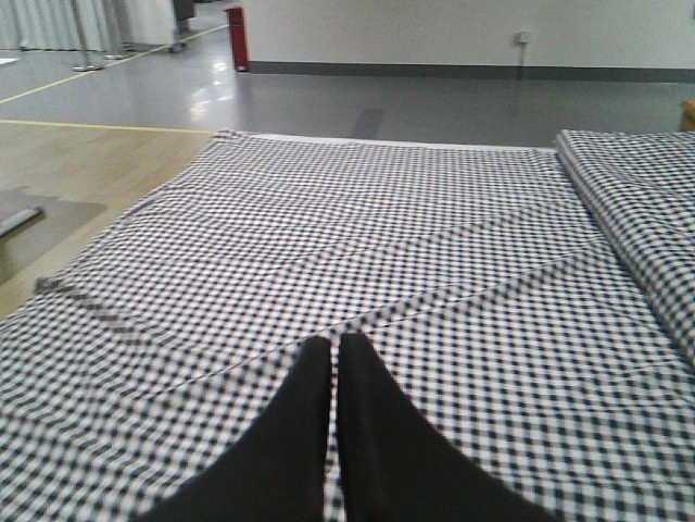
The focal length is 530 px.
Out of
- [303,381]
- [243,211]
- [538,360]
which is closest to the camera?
[303,381]

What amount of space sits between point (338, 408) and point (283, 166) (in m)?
1.402

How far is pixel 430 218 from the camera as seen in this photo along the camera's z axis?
117.7 centimetres

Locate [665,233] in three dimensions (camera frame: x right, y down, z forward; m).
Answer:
(0.571, -0.009, 0.945)

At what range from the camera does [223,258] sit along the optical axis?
1039mm

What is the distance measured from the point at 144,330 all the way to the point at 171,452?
9.96 inches

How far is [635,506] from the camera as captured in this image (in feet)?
1.861

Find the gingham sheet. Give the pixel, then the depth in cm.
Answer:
(434,218), 117.7 cm

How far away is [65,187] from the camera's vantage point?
274.8 centimetres

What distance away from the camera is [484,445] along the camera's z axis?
2.108 feet

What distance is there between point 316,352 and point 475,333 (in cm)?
76.0

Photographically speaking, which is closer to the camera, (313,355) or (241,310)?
(313,355)

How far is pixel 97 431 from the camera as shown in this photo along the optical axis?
2.192 feet

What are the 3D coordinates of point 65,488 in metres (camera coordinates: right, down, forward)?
(-0.299, 0.276, 0.598)

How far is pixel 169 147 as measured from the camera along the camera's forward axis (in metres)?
3.272

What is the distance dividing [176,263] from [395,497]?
3.325ft

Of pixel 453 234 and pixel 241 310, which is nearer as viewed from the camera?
pixel 241 310

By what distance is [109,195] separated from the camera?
8.664ft
